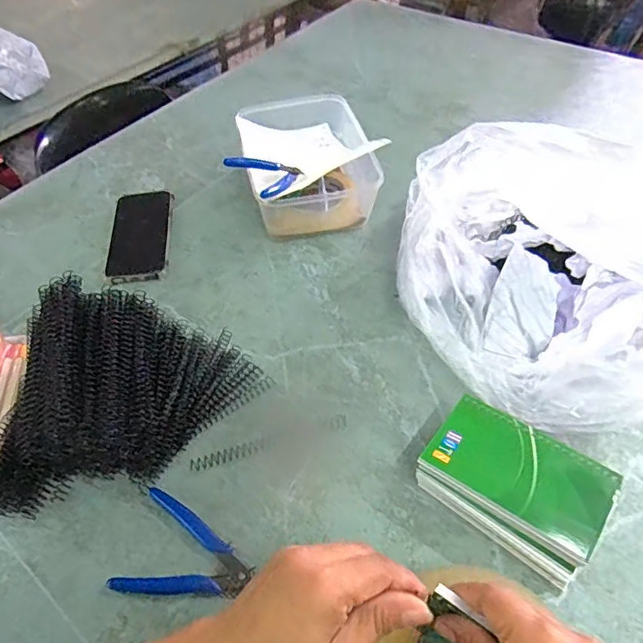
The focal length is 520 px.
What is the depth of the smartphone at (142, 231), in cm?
68.4
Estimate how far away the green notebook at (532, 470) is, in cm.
41.1
